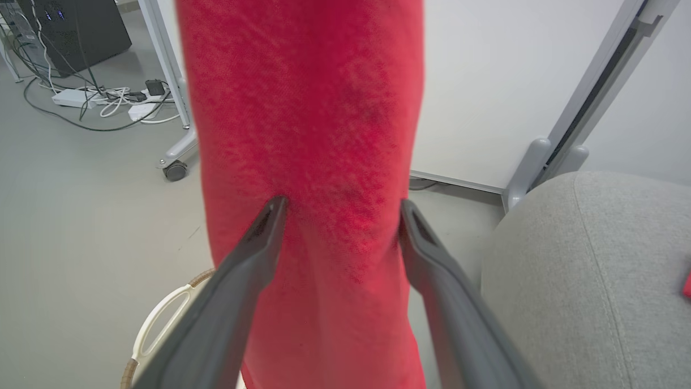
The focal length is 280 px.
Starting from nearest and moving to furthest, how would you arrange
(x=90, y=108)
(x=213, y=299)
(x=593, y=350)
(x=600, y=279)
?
(x=213, y=299)
(x=593, y=350)
(x=600, y=279)
(x=90, y=108)

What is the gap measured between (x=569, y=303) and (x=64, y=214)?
108.3cm

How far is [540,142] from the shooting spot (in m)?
0.61

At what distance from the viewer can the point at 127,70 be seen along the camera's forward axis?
147.5 cm

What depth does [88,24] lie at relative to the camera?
142.1 centimetres

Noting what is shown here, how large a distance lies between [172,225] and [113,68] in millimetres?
1416

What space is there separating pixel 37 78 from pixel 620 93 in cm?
226.3

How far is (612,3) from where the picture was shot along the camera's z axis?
1.387 feet

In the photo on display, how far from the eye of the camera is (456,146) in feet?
2.24

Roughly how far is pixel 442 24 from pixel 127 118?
1.19 metres

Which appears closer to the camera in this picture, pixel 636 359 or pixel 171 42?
pixel 636 359

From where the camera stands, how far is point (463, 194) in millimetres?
820

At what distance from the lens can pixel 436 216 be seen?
2.489 ft

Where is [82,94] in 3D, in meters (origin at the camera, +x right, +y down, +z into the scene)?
(-1.177, -0.448, 1.169)

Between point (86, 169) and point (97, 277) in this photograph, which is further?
point (86, 169)

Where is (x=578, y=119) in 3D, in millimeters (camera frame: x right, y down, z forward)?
(487, -157, 563)

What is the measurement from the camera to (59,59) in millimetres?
1257

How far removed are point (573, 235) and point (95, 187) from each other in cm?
111.4

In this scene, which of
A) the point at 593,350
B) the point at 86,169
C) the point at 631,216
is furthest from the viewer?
the point at 86,169

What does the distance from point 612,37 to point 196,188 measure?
99.8 cm

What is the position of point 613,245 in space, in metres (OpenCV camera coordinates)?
(0.275, 0.053, 0.275)

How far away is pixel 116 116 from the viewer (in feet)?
3.53

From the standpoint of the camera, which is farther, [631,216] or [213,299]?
[631,216]
